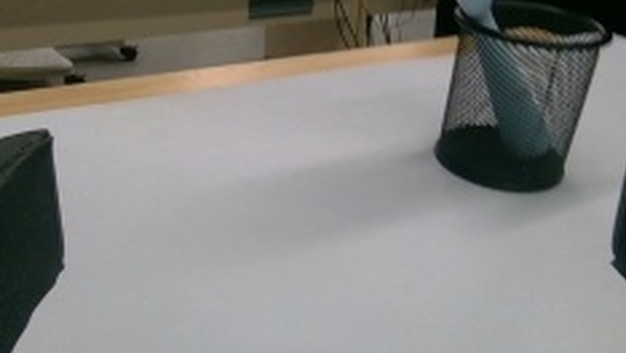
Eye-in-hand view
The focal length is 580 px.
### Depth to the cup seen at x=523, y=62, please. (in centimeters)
32.0 centimeters

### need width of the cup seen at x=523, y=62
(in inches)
2.9 inches

